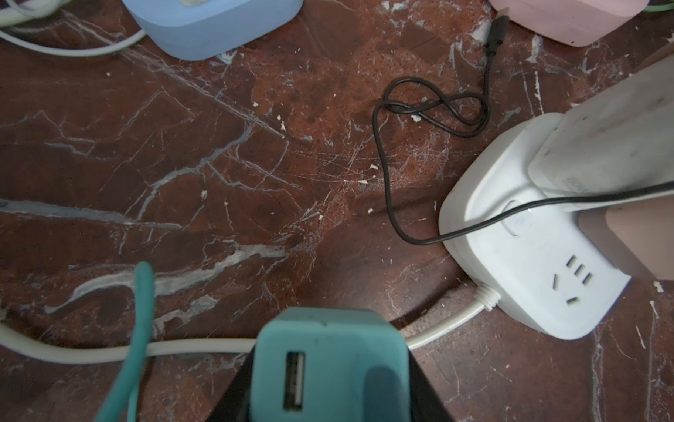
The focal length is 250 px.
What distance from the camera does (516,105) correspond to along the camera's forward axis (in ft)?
0.565

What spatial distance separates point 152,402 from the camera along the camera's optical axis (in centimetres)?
13.3

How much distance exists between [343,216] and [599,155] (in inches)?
4.59

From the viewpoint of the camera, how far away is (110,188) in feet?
0.445

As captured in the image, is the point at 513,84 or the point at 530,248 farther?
the point at 513,84

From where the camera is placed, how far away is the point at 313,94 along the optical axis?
154 millimetres

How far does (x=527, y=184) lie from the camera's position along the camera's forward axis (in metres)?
0.135

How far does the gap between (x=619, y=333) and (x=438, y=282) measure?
13.3 centimetres

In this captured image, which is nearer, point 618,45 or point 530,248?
point 530,248

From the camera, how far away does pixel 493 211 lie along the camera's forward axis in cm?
13.2

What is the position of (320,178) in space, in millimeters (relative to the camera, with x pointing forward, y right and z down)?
(152, -10, -19)

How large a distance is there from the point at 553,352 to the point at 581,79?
0.178 meters

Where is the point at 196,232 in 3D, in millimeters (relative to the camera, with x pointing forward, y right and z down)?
(140, -80, 11)

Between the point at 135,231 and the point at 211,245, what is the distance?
1.64 inches

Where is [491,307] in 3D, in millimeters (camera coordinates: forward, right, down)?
(139, 85, 49)

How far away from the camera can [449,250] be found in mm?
154

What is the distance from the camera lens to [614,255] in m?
0.131

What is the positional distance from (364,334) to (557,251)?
130 millimetres

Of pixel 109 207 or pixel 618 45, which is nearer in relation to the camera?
pixel 109 207

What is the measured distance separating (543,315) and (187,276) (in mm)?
193

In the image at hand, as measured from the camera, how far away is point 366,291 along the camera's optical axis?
15.1cm
